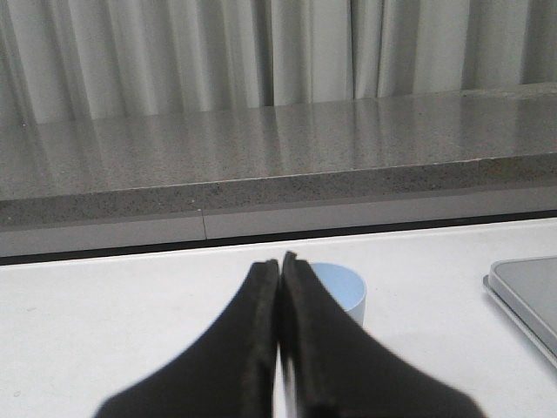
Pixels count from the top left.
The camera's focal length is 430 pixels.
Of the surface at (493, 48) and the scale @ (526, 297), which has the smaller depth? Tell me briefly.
the scale @ (526, 297)
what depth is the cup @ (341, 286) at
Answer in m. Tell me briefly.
0.368 m from the camera.
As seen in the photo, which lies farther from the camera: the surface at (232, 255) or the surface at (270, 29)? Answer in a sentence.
The surface at (270, 29) is farther.
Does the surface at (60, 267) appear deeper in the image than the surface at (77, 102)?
no
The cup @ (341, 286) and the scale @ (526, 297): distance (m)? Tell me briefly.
Around 0.164 m, point to point.
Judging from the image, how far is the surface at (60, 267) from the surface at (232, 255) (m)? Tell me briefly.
Roughly 0.233 m in a straight line.
